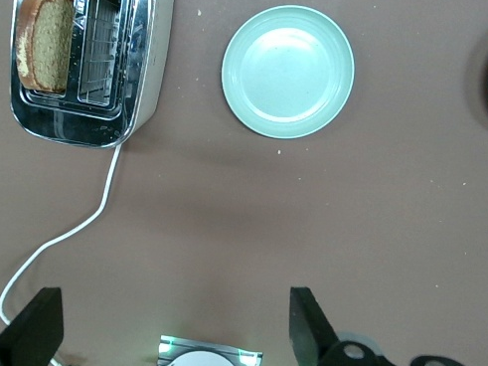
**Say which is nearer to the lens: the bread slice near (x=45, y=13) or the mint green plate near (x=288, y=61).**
the bread slice

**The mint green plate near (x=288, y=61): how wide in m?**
0.198m

